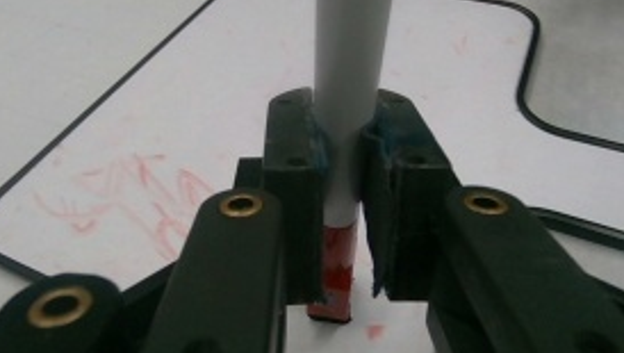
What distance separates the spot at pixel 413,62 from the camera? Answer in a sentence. That's 21 cm.
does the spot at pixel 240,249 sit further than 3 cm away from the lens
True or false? true
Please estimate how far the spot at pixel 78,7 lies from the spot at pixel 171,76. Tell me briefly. approx 10 cm
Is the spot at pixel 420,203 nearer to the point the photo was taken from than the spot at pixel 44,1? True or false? true
